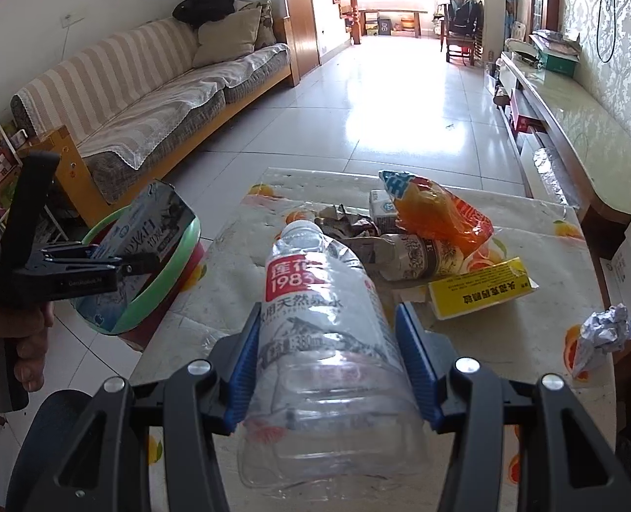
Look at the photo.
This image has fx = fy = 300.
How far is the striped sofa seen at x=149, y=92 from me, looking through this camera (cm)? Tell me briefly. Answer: From the lens, the striped sofa seen at x=149, y=92 is about 144.5 cm away.
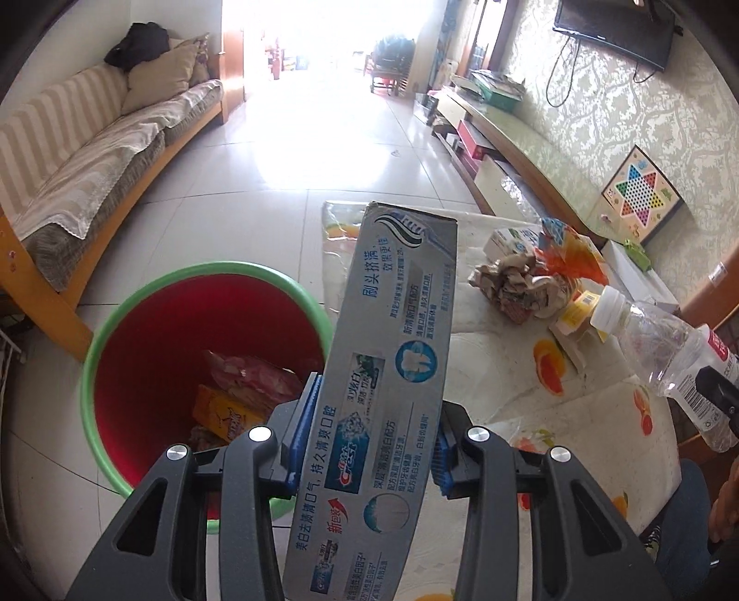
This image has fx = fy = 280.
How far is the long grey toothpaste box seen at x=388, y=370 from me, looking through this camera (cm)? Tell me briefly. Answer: From the lens, the long grey toothpaste box seen at x=388, y=370 is about 8.8 cm away.
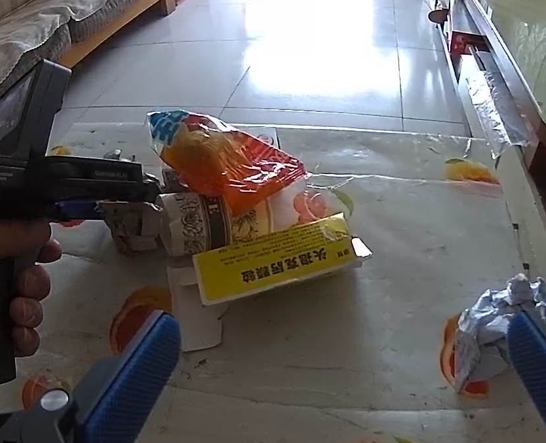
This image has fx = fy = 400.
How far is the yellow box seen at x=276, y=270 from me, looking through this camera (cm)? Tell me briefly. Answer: From the lens, the yellow box seen at x=276, y=270 is about 26.0 cm away.
